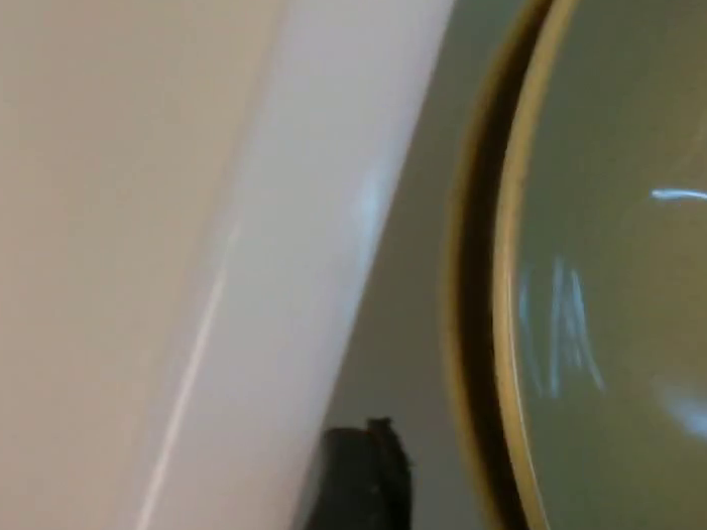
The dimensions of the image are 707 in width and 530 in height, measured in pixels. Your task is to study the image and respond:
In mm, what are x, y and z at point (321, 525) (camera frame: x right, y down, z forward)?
(-3, 27, 93)

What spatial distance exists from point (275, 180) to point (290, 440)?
3.4cm

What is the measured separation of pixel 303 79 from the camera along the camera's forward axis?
0.396 feet

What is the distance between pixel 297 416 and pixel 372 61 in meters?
0.048

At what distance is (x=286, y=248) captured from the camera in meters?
0.118

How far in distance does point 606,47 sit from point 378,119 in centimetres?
9.5

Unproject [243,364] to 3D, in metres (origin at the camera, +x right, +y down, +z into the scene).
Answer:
(-0.014, 0.013, 0.115)

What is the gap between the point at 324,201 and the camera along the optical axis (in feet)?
0.392

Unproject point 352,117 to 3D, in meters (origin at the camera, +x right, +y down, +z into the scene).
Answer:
(0.000, -0.020, 0.121)

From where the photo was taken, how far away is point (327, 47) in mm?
121

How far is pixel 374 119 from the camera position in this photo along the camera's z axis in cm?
12.2

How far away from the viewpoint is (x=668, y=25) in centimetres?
21.1

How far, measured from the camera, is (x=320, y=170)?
0.120m

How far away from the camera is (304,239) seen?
0.388 ft

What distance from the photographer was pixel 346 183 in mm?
120
